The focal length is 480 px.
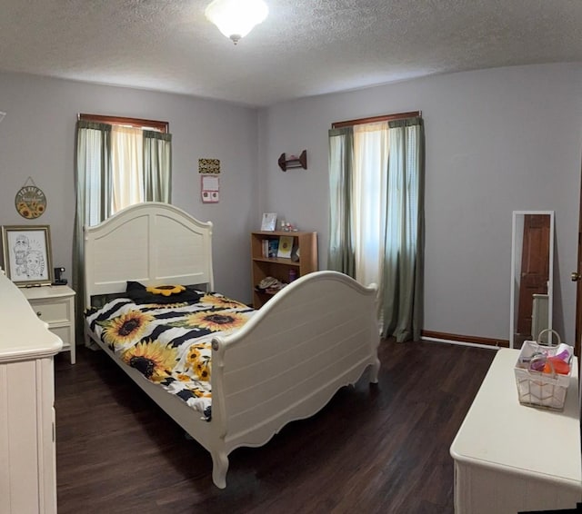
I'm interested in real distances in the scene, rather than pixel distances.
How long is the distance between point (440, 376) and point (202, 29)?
118 inches

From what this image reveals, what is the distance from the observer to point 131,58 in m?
3.75

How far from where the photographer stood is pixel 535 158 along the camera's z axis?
403cm

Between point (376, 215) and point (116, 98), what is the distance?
278 centimetres

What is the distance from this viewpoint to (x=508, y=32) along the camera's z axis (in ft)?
10.5

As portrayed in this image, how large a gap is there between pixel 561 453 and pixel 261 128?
510 cm

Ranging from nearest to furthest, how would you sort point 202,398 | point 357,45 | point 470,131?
point 202,398 → point 357,45 → point 470,131

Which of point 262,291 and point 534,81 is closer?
point 534,81

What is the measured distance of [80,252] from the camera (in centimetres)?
445

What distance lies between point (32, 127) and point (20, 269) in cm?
125

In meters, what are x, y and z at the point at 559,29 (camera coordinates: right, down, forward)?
(1.73, -1.47, 3.11)

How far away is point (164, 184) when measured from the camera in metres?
4.96

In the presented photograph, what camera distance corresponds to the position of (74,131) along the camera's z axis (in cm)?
443

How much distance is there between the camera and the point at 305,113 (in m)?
5.38

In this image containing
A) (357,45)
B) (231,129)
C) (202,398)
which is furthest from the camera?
(231,129)

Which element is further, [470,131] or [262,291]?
[262,291]

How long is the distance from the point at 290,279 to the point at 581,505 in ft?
15.3

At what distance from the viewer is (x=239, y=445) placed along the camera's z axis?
2.34 meters

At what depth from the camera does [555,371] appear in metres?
1.61

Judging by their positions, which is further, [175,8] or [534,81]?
[534,81]

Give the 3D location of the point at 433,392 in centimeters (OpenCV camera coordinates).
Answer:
(100, 95, 339)

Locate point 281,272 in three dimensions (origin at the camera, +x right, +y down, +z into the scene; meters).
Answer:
(-0.11, 0.19, 5.71)

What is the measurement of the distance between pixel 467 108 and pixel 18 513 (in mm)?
4272
